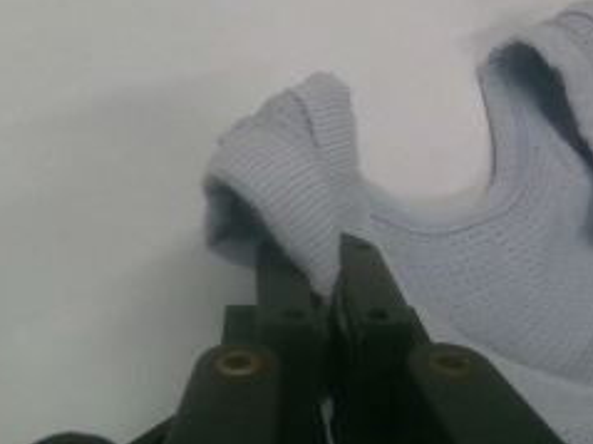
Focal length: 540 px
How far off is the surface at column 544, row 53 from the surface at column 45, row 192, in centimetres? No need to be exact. 18 centimetres
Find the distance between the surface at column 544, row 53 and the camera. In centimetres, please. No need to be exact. 21 centimetres
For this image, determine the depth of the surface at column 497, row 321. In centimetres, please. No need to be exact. 19 centimetres
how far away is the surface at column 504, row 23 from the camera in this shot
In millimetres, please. 243 millimetres
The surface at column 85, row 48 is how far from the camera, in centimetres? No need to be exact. 16 centimetres
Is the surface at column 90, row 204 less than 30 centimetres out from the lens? yes
